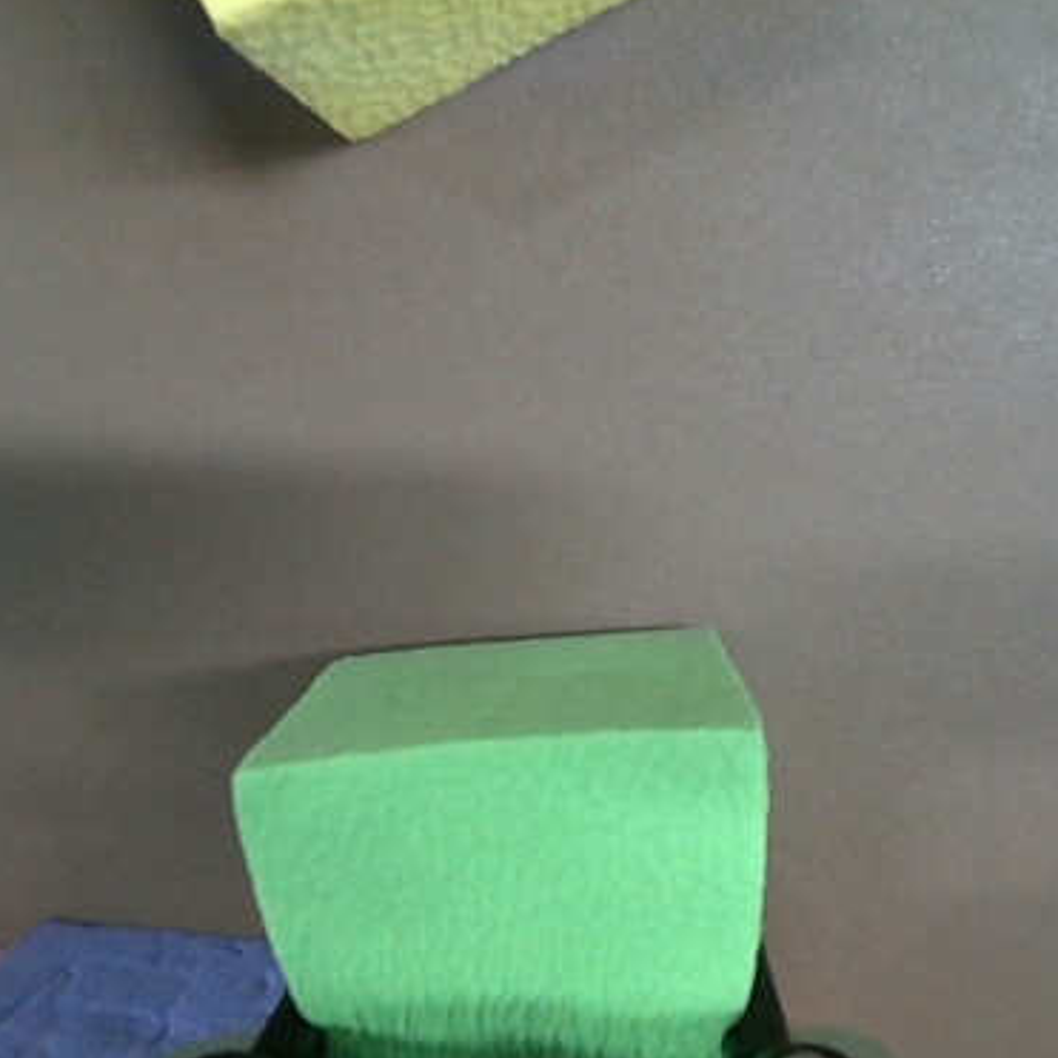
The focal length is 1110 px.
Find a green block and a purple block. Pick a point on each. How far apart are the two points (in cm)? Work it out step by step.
Green block: at (503, 839), depth: about 12.1 cm
Purple block: at (84, 1010), depth: about 17.1 cm
Gap in the image plane: about 8.1 cm
Depth gap = 17.1 - 12.1 = 5.0 cm
Straight-line distance = sqrt(gap in the image plane^2 + depth gap^2) = sqrt(8.1^2 + 5.0^2) = 9.5 cm
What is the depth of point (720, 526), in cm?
18.4
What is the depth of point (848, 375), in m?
0.179
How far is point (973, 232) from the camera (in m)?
0.174
